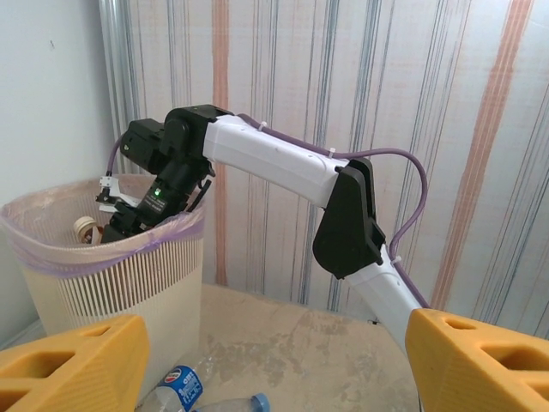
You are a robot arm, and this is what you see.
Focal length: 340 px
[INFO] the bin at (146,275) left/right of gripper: left
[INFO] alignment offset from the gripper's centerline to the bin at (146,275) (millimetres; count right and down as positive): [-168, 207]
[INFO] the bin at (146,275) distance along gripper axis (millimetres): 285
